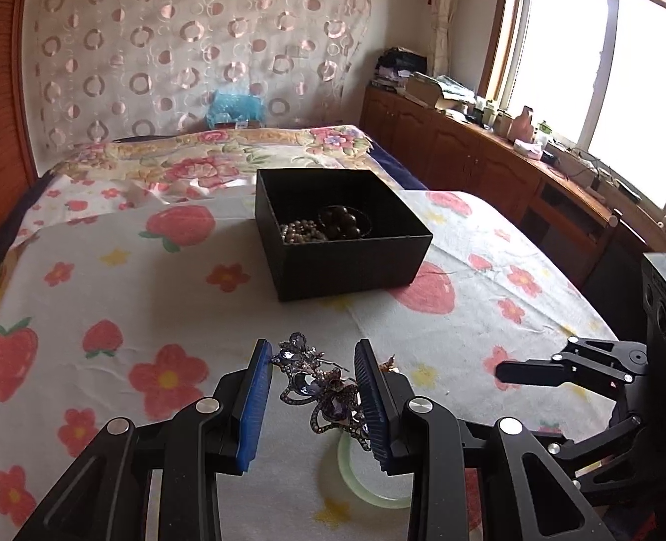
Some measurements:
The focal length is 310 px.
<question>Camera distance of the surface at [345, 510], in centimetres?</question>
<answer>approx. 12.7 cm</answer>
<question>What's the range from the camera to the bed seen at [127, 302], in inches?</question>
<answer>approx. 7.8 in</answer>
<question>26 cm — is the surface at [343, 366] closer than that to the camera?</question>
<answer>yes</answer>
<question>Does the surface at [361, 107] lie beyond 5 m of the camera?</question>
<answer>no</answer>
